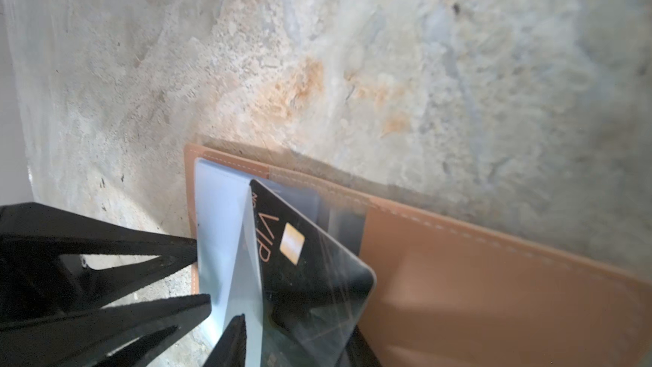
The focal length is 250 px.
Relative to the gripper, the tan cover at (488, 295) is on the right.
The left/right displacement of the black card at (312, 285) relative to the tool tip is 0.6 centimetres right.
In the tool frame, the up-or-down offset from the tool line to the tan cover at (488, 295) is 3.1 centimetres up.
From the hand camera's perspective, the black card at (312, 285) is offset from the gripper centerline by 2.3 centimetres up.
